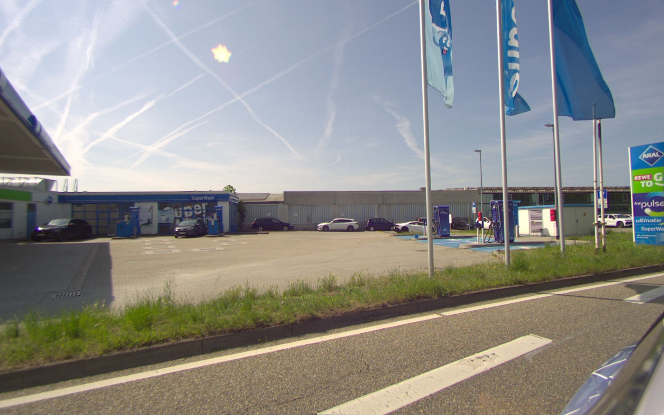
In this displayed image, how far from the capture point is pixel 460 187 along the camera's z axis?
5061 centimetres

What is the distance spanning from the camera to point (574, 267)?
7445 millimetres

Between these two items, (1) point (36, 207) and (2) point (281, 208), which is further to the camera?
(2) point (281, 208)

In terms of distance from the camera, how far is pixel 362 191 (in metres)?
41.9

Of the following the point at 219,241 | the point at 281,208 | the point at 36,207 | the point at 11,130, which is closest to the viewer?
the point at 11,130

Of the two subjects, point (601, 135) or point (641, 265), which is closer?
point (641, 265)

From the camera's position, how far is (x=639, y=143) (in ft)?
42.6

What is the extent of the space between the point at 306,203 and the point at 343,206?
4551 mm

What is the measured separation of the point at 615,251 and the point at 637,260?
1.43 m

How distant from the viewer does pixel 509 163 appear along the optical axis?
26.9 feet

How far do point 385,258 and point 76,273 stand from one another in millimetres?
10552

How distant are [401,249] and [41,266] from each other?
15364 mm

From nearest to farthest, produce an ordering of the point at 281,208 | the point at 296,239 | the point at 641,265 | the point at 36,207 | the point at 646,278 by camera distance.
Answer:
the point at 646,278 → the point at 641,265 → the point at 296,239 → the point at 36,207 → the point at 281,208

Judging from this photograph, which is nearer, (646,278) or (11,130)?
(646,278)

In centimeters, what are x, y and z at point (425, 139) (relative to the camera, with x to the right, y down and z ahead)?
(198, -125, 695)

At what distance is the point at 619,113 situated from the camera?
9360mm

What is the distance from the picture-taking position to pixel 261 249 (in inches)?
692

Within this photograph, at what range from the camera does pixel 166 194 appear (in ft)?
103

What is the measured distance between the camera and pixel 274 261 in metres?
12.8

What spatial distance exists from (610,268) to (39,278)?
1475 cm

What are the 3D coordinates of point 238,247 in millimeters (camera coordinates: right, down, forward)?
(-4741, 2275, 18299)

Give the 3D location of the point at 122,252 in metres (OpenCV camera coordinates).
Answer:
(-9.85, 2.28, 16.45)

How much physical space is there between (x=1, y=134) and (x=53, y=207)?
738 inches
